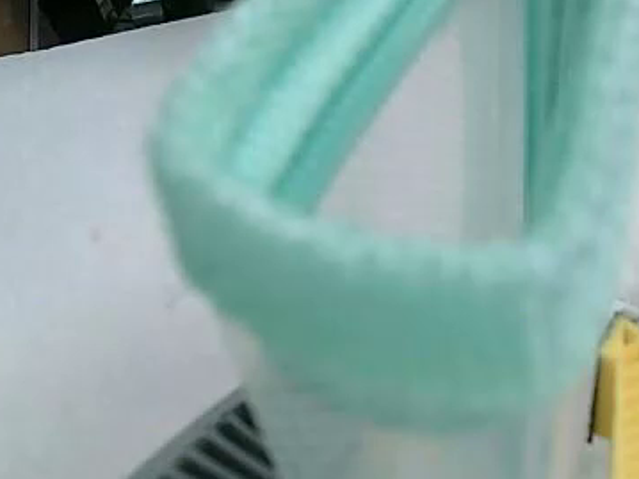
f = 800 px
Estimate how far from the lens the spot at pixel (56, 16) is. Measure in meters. It's roughly 1.421 meters from the lens.
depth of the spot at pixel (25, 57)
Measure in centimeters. That's 46.2 centimeters.
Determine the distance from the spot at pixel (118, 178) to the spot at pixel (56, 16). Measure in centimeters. They're about 115.8 centimeters apart.
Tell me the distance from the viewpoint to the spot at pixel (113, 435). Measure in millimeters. I'd estimate 287 millimeters.
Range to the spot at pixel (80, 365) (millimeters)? The spot at pixel (80, 365) sits about 310 millimeters away.
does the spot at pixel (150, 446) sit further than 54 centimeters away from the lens no
